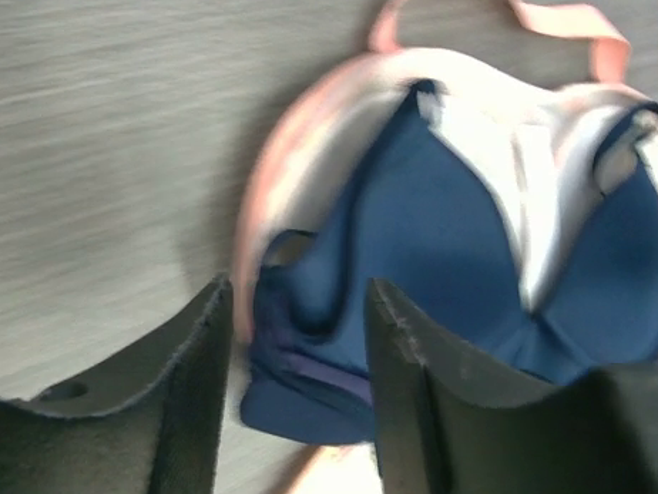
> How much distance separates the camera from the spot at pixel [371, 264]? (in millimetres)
about 227 mm
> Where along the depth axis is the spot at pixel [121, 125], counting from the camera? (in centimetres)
about 21.1 cm
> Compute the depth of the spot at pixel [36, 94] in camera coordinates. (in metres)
about 0.195 m
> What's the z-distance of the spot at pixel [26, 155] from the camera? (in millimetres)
about 196 mm
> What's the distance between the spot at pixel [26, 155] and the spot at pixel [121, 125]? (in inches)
about 1.4 in
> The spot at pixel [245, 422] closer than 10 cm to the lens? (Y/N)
N
